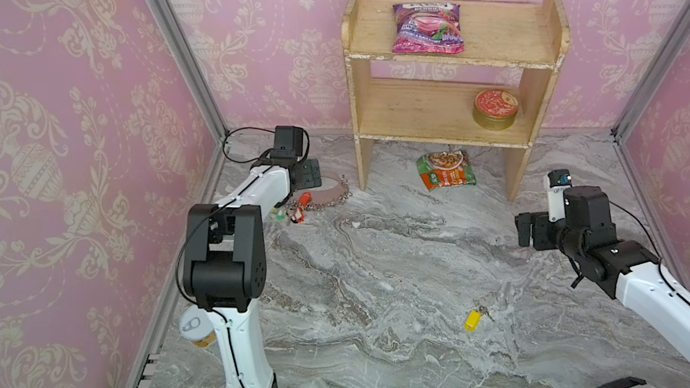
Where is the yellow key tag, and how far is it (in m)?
(473, 319), 0.877 m
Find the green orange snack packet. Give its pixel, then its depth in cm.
(437, 169), 112.8 cm
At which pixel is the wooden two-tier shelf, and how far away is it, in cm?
(519, 47), 78.1 cm
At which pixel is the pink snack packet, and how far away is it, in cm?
(426, 28), 76.9 cm
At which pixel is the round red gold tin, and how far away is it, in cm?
(493, 110), 92.9 cm
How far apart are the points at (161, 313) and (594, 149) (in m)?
1.195
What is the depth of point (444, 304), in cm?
89.7
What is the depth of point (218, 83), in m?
1.154
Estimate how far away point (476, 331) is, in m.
0.862
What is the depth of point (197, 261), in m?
0.548
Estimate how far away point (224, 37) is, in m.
1.042
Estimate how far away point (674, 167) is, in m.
1.044
